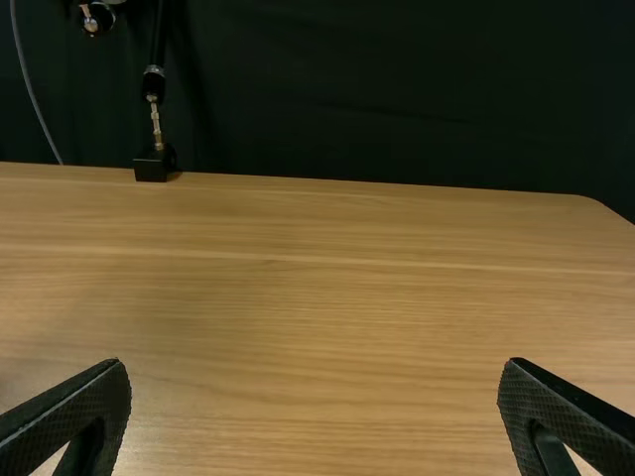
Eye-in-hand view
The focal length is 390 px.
Prompt: Let me check the distance from the spot at pixel <182, 342> to the spot at pixel <64, 99>.
1. 0.31 m 2. 0.54 m
Response: 2

Prompt: is the spot at pixel <139, 99> nearer to camera compared to the spot at pixel <201, 201>
1. Yes 2. No
Response: 2

Prompt: distance the spot at pixel <201, 201> and the spot at pixel <368, 37>
1. 0.37 m 2. 0.75 m
Response: 1

Prompt: Can you tell how far the spot at pixel <98, 373> is from the camera?
1. 0.04 m 2. 0.01 m 3. 0.08 m 4. 0.02 m
Response: 3

Prompt: camera-to-spot at pixel <64, 99> minus camera-to-spot at pixel <182, 342>?
1. 0.32 m 2. 0.61 m
Response: 1

